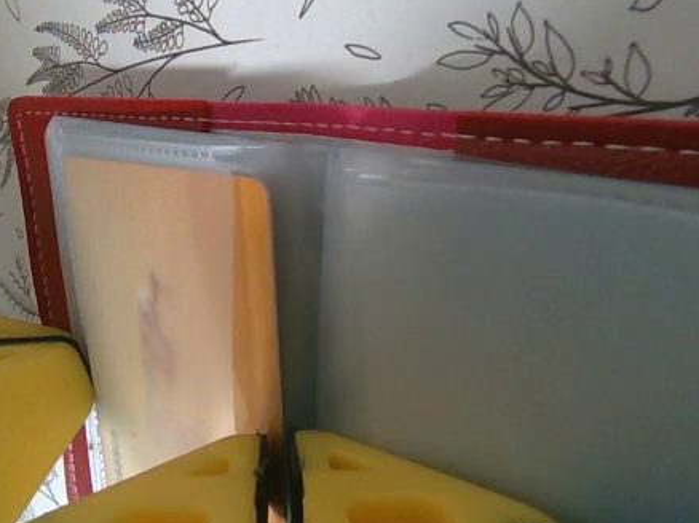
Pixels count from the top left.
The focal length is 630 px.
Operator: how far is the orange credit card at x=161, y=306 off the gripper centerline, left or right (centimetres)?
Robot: Looks like 1.9 cm to the left.
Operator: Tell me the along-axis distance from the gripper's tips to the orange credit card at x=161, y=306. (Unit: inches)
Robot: Close to 0.7 in.
